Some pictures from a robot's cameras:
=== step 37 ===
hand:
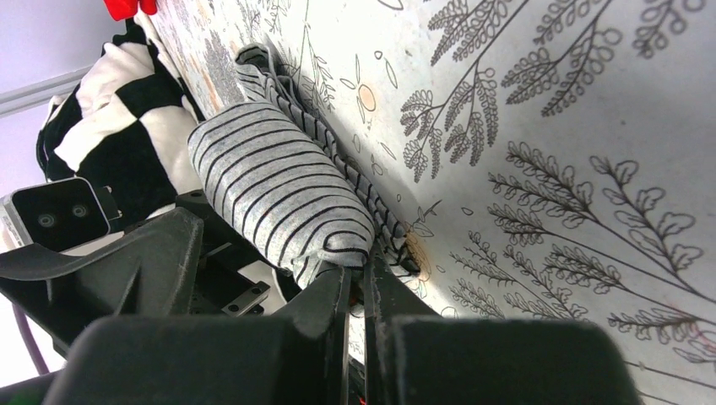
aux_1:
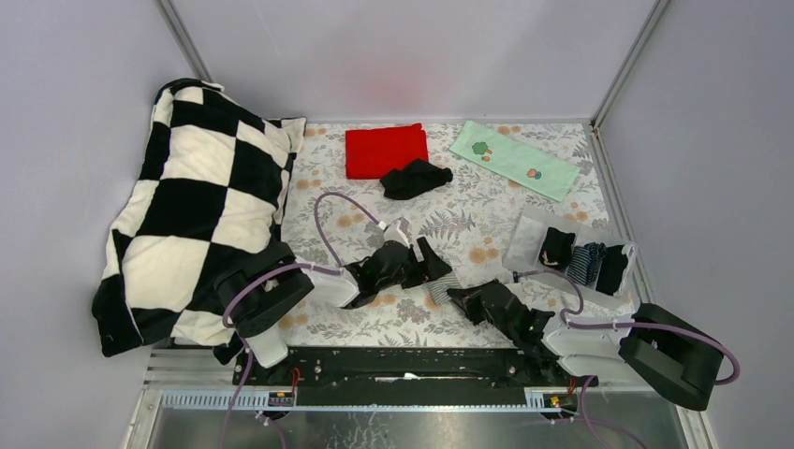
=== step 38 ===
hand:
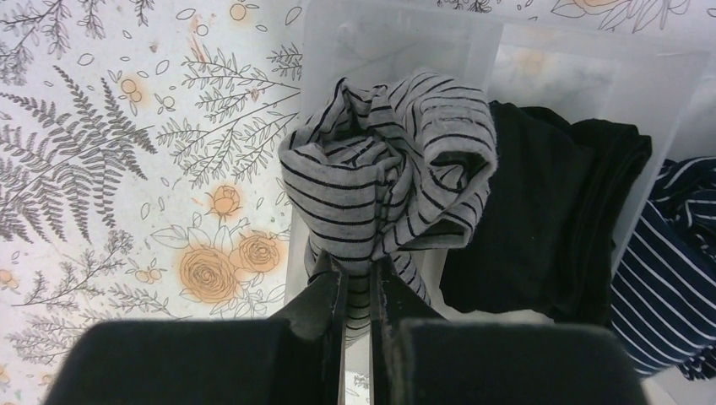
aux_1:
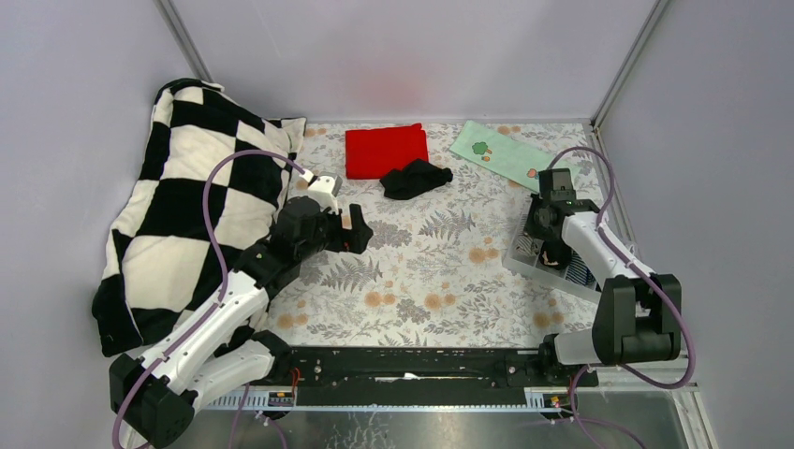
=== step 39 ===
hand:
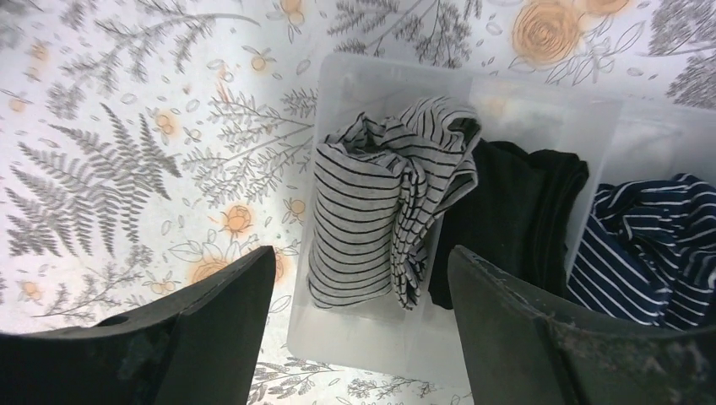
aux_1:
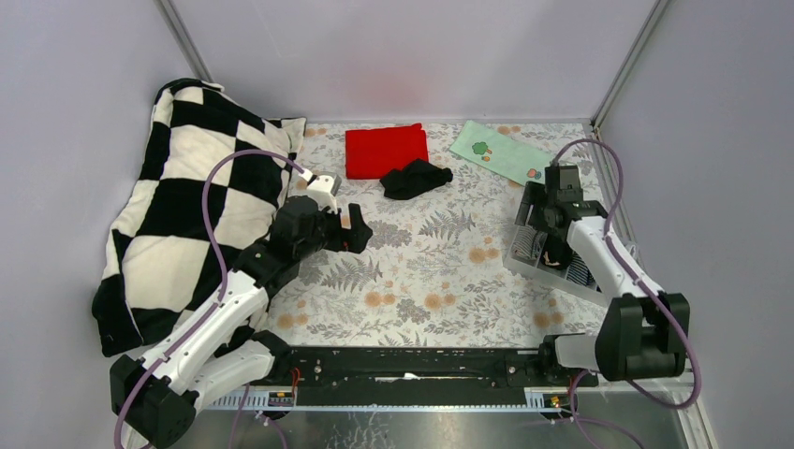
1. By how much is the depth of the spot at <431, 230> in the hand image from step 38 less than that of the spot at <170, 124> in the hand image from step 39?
0.128 meters
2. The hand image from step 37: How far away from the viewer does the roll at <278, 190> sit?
0.135 meters
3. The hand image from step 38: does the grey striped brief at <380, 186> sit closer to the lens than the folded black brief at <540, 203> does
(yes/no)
yes
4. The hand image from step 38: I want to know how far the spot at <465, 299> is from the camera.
0.166 meters
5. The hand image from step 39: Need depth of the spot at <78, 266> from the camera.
0.276 meters
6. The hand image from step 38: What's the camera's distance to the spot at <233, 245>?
0.235 meters
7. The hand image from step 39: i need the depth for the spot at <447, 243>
0.193 meters
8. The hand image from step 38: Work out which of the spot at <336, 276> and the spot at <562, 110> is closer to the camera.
the spot at <336, 276>
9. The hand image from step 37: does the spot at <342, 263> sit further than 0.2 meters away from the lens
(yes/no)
no
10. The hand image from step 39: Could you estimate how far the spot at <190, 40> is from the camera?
0.234 meters
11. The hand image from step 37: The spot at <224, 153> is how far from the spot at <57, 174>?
0.677 meters
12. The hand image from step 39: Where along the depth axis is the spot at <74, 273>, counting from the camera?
0.277 meters
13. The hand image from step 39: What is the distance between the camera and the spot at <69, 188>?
0.262 meters
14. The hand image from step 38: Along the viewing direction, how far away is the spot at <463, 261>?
0.163 meters
